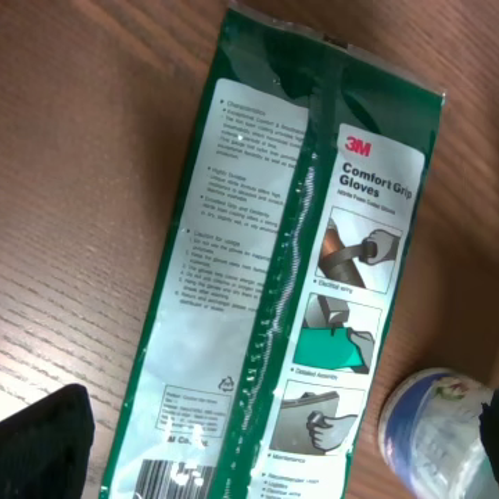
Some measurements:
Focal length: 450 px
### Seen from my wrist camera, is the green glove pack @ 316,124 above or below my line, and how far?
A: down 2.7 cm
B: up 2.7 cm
B: up 2.7 cm

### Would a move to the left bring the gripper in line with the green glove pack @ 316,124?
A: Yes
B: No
B: No

